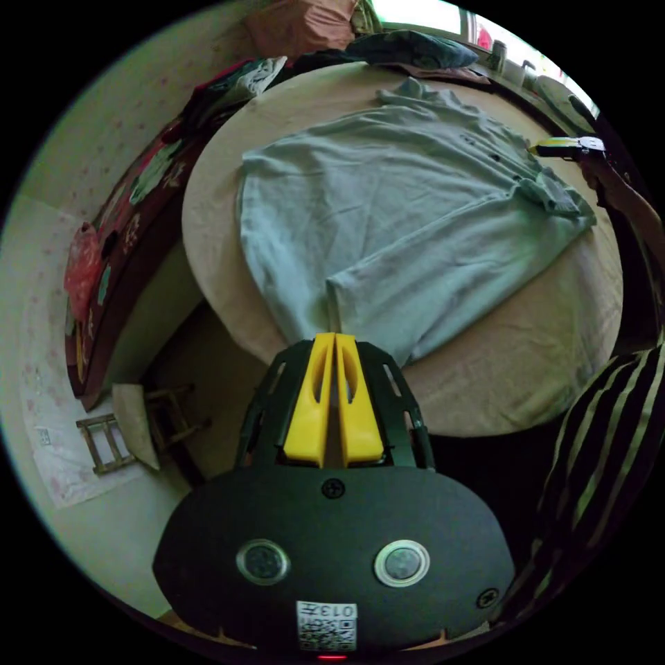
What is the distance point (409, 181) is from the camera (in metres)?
0.191

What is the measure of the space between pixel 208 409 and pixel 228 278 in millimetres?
1475

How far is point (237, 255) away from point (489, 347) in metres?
0.330

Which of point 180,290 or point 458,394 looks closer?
point 458,394

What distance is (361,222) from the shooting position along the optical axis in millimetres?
200

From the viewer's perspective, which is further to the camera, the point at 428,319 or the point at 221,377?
the point at 221,377

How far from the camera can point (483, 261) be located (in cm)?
17.0

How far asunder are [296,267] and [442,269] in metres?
0.159

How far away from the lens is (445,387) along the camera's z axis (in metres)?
0.181

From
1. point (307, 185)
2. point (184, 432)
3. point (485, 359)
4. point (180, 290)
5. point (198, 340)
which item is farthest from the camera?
point (198, 340)

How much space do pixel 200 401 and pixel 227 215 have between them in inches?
60.76

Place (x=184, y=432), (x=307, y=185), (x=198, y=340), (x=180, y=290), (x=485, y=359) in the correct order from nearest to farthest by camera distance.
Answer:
(x=485, y=359)
(x=307, y=185)
(x=180, y=290)
(x=184, y=432)
(x=198, y=340)

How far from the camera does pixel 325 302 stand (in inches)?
7.95

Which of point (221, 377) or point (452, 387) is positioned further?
point (221, 377)

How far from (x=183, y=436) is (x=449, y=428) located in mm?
1508

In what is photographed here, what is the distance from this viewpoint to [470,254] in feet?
0.567

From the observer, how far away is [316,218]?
0.210 m

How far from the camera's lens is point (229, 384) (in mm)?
1236

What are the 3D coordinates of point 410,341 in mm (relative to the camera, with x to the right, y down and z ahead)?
(73, 3, 180)

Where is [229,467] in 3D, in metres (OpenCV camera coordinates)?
(-0.836, 1.028, 1.208)

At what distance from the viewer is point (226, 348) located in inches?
49.17

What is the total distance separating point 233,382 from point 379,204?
1.370m

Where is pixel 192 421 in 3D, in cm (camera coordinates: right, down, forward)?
(-119.7, 70.6, 129.1)
